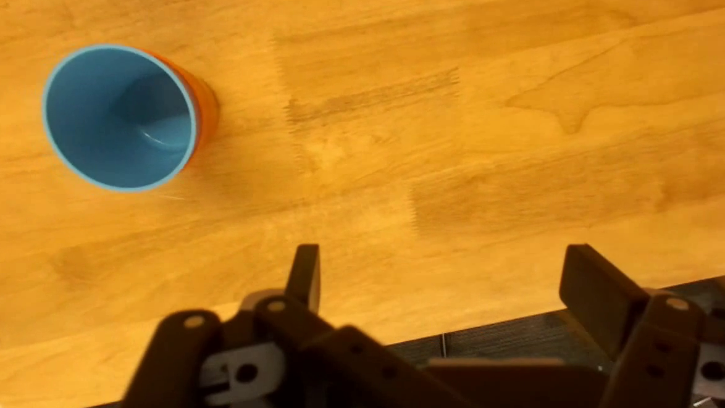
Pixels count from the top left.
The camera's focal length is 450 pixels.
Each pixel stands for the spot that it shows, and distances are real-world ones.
* **point (360,39)–point (15,344) distance:** 38.4 cm
* **range point (203,62) to point (180,345):** 28.6 cm
* **more distant of point (15,344) / point (180,345):** Point (15,344)
* **point (556,369) depth from viewpoint:** 9.4 cm
* **point (205,366) compared to point (360,39), nearer:** Point (205,366)
* **distance camera to point (203,62):** 33.6 cm
* **straight-line distance point (205,366) to point (35,85):** 33.7 cm
* **point (35,85) observed depth:** 33.4 cm
